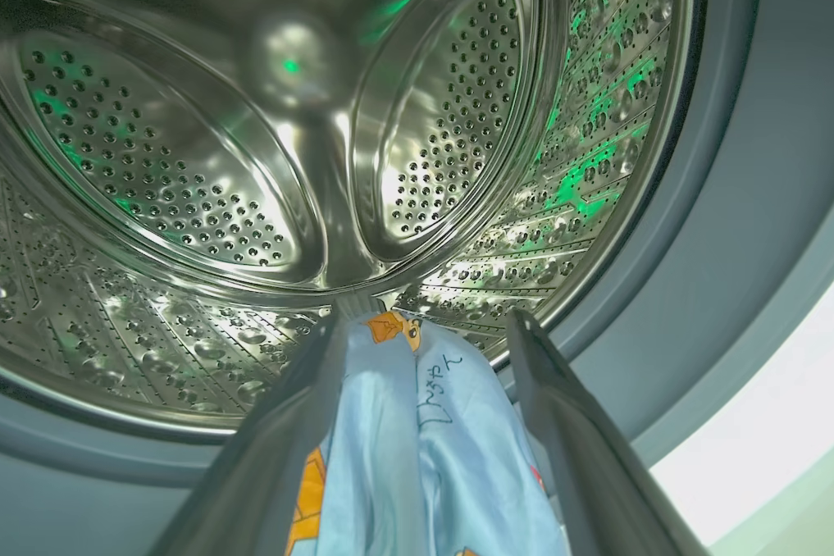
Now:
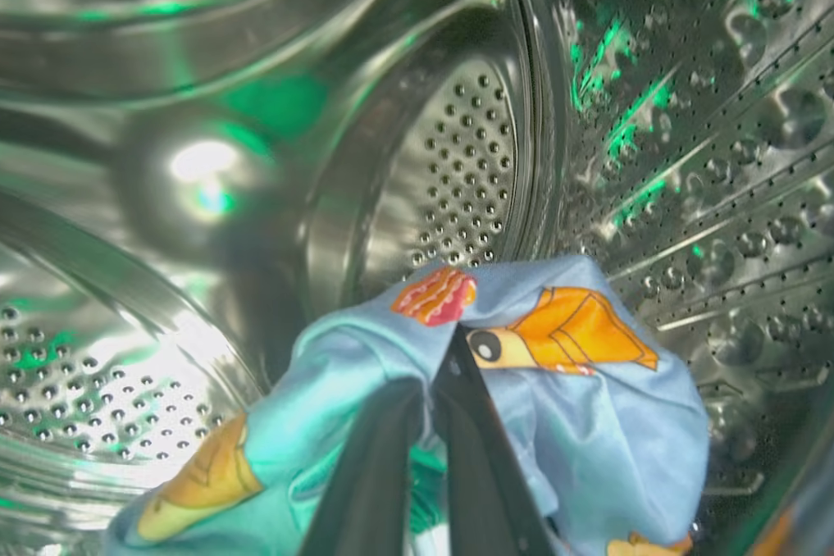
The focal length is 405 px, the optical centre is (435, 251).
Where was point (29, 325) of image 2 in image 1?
[161, 143]
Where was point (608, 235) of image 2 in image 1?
[573, 133]
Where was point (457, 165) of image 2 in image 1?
[472, 68]
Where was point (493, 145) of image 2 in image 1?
[503, 55]
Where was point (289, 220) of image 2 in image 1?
[346, 91]
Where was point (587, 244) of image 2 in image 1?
[559, 140]
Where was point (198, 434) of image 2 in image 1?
[264, 244]
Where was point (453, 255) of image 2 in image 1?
[461, 142]
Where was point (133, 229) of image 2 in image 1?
[242, 81]
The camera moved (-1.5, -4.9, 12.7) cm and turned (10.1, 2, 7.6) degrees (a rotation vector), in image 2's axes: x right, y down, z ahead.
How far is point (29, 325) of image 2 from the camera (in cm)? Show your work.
Same point in image 1: (161, 143)
Lens distortion: too large to triangulate
Depth ≈ 25.9 cm
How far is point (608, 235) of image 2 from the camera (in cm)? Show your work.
Same point in image 1: (573, 133)
Lens distortion: small
With the camera's turn undone = (573, 133) rotated by (-10.1, -2, -7.6) degrees = (541, 193)
Shift in x = 541 − 608 = -67 px
Pixels from centre = 541 − 435 = 106 px
Depth = (focal length × move right − pixels from centre × move ahead) / shift = (405 × (-1.5) − 106 × 12.7) / (-67) = (-607.5 − 1346.2) / (-67) = -1953.7 / (-67) = 29.2 cm
